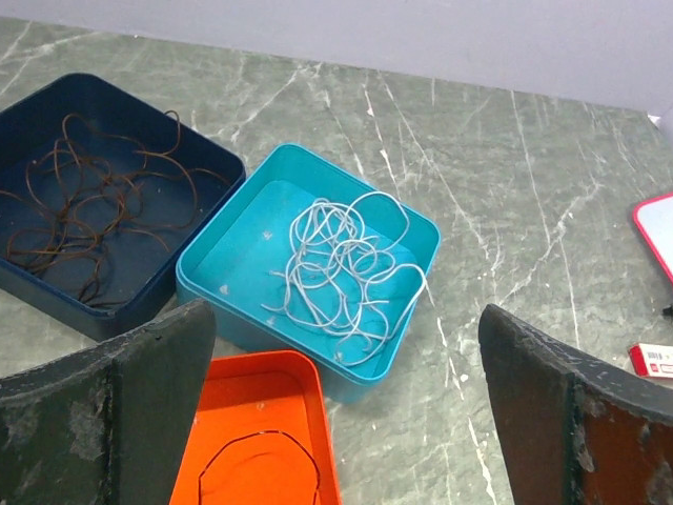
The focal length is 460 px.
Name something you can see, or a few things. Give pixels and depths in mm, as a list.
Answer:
- teal tray (224, 253): 424 mm

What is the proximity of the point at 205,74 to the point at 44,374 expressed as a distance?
523mm

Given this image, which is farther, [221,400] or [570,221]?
[570,221]

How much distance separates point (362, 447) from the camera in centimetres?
36.7

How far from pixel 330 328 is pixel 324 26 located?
0.40 metres

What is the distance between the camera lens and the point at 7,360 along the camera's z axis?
33.6 centimetres

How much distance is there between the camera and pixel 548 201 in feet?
1.98

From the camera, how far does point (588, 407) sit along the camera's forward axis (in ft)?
0.24

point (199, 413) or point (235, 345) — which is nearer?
point (199, 413)

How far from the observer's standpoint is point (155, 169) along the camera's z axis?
453 millimetres

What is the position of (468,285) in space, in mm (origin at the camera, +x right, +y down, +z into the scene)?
(144, 36, 487)

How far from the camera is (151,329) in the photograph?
0.11 metres

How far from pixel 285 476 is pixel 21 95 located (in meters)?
0.43

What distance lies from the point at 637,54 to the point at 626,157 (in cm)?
16.8

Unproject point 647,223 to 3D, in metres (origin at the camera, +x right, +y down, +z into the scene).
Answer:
(0.437, -0.041, 0.608)

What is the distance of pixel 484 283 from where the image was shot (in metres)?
0.49

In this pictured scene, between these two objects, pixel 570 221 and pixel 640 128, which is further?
pixel 640 128

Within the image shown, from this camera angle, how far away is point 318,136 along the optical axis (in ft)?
1.78
